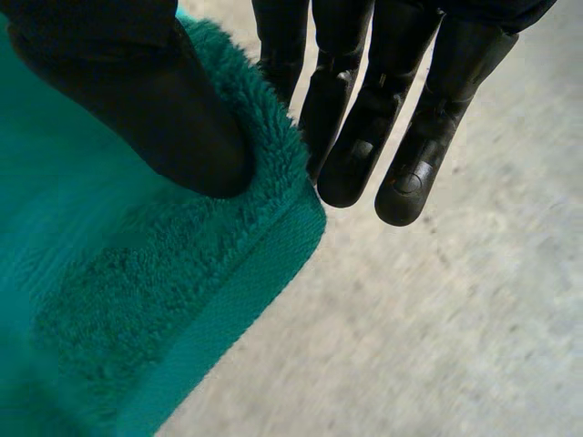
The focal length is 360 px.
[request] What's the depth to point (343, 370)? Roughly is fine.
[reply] 57cm from the camera.
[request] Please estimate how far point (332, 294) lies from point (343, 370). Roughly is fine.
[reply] It's about 12cm.
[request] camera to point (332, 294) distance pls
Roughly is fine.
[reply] That's 59cm.
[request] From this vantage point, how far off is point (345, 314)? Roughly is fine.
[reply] Roughly 59cm.
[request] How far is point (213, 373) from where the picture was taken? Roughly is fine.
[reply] I'd estimate 54cm.
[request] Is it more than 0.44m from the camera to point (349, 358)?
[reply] yes
